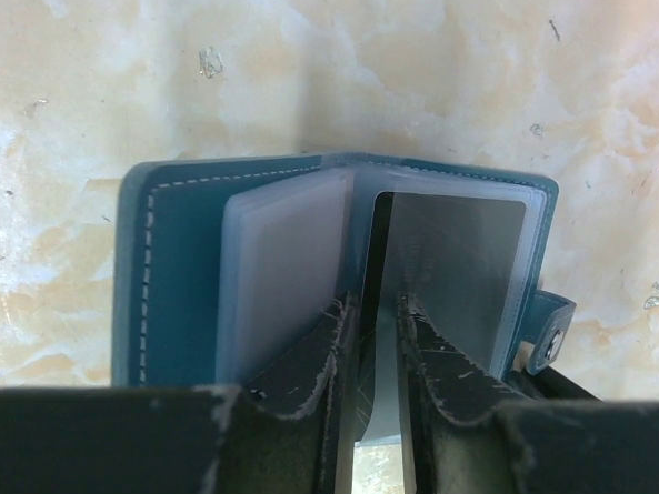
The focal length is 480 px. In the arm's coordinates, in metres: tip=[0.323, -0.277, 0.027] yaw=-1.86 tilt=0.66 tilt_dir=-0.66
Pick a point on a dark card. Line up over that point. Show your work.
Dark card: at (456, 261)
Going straight down, the gripper lands at: (379, 306)
Gap right in the picture ≈ 0.023 m
Gap up in the picture ≈ 0.014 m
Picture right, in the arm's axes = (cos(yaw), sin(yaw)) = (cos(-1.86), sin(-1.86)) = (-0.285, -0.958)
Picture up, in the arm's axes = (-sin(yaw), cos(yaw)) = (0.958, -0.285)
Move = gap right × picture right + gap up × picture up = 0.023 × (-0.285, -0.958) + 0.014 × (0.958, -0.285) = (0.007, -0.026) m
Goal = tip + move = (0.323, -0.277) + (0.007, -0.026) = (0.330, -0.303) m
Length of the move = √(0.007² + (-0.026)²) = 0.027 m
Already lined up (within 0.02 m)? 0.027 ≥ 0.02, so no
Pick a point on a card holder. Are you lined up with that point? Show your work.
Card holder: at (167, 266)
Going straight down, the gripper lands at: (379, 306)
Gap right in the picture ≈ -0.054 m
Gap up in the picture ≈ 0.030 m
Picture right, in the arm's axes = (cos(yaw), sin(yaw)) = (cos(-1.86), sin(-1.86)) = (-0.285, -0.958)
Picture up, in the arm's axes = (-sin(yaw), cos(yaw)) = (0.958, -0.285)
Move = gap right × picture right + gap up × picture up = -0.054 × (-0.285, -0.958) + 0.030 × (0.958, -0.285) = (0.044, 0.043) m
Goal = tip + move = (0.323, -0.277) + (0.044, 0.043) = (0.367, -0.234) m
Length of the move = √(0.044² + 0.043²) = 0.062 m
Lined up (within 0.02 m)? 0.062 ≥ 0.02, so no
